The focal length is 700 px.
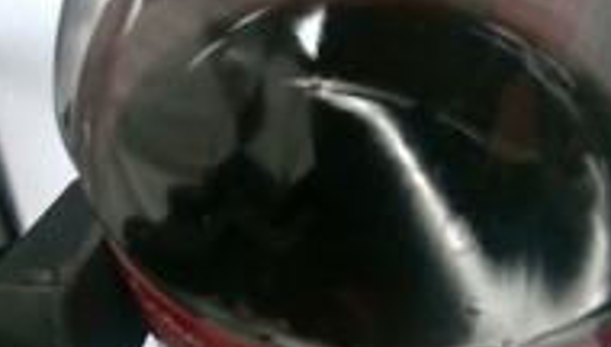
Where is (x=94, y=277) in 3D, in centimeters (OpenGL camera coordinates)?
(-2.3, -1.2, -7.8)

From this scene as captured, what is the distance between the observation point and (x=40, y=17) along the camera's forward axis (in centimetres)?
29.7

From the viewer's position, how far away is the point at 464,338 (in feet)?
0.198

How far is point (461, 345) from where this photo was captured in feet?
0.198

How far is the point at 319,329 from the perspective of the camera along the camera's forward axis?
6.1 centimetres

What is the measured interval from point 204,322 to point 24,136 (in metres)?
0.215

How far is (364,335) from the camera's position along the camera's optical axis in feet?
0.199

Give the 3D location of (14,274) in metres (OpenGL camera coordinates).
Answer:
(-0.030, -0.010, -0.072)

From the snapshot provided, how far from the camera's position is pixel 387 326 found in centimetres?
6.1

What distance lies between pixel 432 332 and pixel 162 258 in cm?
2.6

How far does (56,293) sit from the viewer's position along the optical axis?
0.228 feet

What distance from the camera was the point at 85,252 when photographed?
7.7cm

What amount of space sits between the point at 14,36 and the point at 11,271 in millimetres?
246

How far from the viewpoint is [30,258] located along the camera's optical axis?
0.245 feet

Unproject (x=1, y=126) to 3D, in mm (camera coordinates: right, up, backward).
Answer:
(-113, 17, -259)
